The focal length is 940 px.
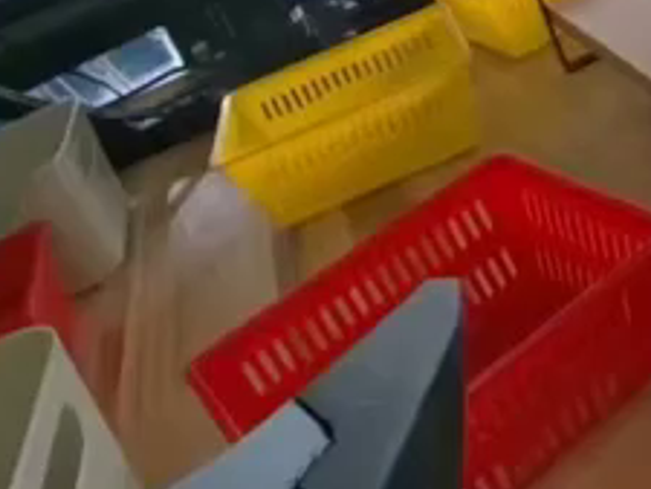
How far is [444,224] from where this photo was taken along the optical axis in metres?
0.38

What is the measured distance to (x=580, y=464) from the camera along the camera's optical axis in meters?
0.32

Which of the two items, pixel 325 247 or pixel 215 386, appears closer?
pixel 215 386

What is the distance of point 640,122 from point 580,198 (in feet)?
0.56

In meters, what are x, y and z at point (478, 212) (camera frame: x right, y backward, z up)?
(0.064, -0.384, 0.013)

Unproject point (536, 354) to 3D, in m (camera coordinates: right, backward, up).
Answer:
(0.066, -0.289, -0.034)

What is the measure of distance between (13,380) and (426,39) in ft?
1.04

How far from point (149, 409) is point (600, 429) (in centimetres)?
22.6

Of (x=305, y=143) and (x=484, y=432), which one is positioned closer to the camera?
(x=484, y=432)

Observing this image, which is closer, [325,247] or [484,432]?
[484,432]

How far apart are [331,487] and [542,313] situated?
0.33m

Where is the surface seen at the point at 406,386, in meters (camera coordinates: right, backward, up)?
(0.007, -0.078, -0.011)

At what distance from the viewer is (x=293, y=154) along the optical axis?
525 mm

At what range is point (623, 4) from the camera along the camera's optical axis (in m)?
0.50

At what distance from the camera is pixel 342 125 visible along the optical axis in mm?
520

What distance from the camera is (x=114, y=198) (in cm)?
65.6

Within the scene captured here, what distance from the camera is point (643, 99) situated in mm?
496

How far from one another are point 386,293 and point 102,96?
70.7 centimetres

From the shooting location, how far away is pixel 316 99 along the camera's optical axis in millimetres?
598

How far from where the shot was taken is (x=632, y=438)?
314 millimetres

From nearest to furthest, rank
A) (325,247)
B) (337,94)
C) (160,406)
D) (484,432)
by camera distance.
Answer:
(484,432), (160,406), (325,247), (337,94)

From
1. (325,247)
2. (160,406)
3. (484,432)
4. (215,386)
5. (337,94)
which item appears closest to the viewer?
(484,432)

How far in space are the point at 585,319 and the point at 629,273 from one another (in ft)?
0.07
